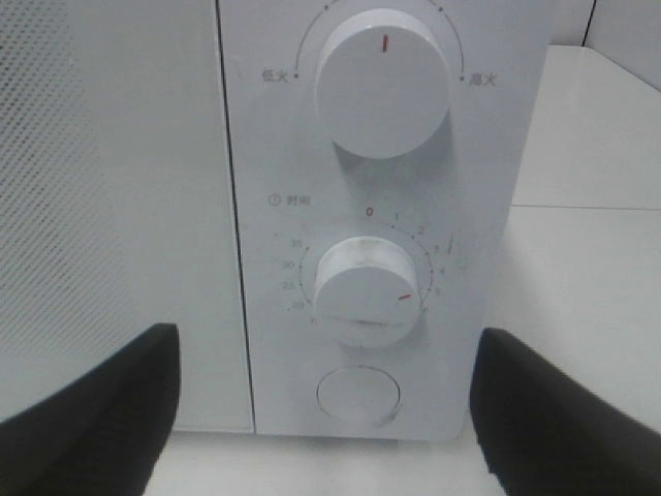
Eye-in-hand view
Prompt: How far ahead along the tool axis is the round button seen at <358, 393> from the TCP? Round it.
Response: 8 cm

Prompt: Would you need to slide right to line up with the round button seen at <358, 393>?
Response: yes

